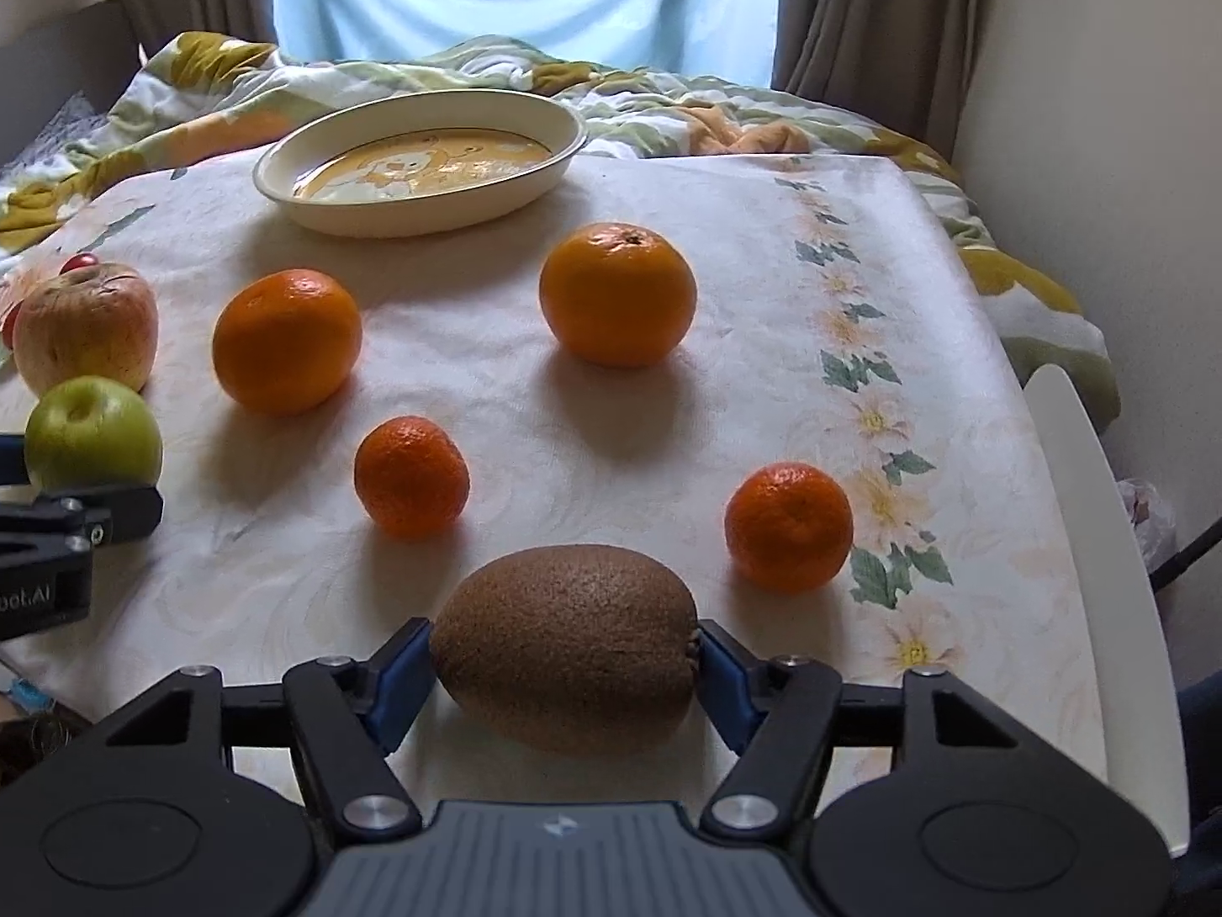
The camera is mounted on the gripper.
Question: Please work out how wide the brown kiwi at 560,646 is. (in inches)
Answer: about 2 inches

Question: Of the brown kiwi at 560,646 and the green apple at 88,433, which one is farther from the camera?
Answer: the green apple

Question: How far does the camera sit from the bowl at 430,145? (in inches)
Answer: about 14 inches

